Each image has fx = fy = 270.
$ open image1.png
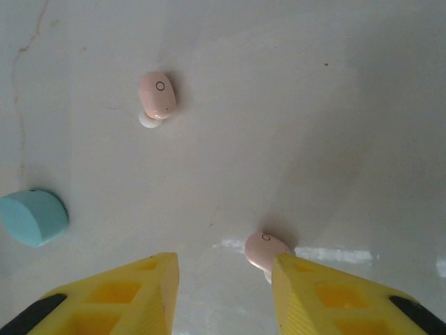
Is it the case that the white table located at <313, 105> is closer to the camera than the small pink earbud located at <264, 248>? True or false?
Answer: true
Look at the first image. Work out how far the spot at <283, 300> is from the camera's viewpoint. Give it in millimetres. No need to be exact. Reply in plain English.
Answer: Somewhere near 78 millimetres.
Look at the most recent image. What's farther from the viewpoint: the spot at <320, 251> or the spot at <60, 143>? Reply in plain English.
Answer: The spot at <60, 143> sits farther back.
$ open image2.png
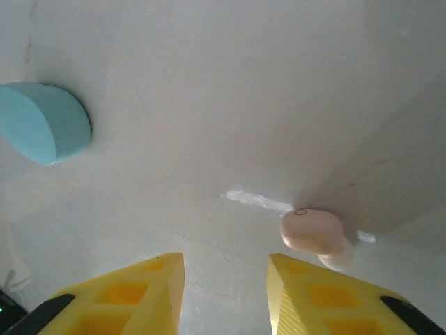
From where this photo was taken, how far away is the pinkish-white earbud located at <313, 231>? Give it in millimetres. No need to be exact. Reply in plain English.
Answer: I'd say 93 millimetres.
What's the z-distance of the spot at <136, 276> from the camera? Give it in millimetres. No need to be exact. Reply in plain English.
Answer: Roughly 72 millimetres from the viewpoint.
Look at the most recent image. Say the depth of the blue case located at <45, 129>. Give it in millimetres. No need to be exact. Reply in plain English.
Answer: Estimated at 130 millimetres.
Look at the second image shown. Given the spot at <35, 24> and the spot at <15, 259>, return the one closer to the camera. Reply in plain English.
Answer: The spot at <35, 24> is closer to the camera.
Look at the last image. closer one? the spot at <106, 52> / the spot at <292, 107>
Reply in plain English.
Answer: The spot at <292, 107>.
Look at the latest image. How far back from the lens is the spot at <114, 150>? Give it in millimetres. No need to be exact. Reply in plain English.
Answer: I'd estimate 149 millimetres.
